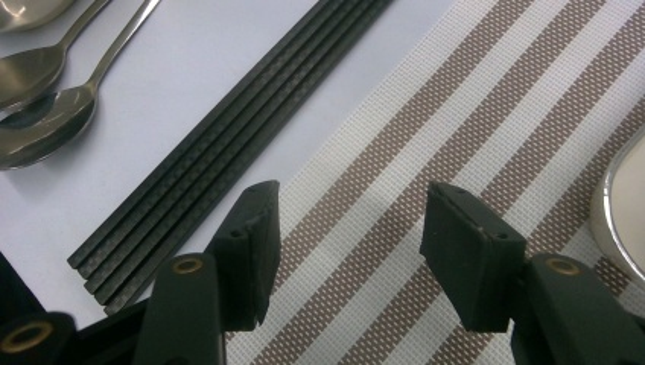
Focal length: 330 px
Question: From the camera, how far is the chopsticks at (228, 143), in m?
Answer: 0.138

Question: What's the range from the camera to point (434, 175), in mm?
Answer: 129

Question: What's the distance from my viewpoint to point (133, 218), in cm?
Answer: 13.4

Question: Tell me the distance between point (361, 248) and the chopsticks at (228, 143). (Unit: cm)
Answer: 6.9

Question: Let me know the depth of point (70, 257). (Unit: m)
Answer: 0.133

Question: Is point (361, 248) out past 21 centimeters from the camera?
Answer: no

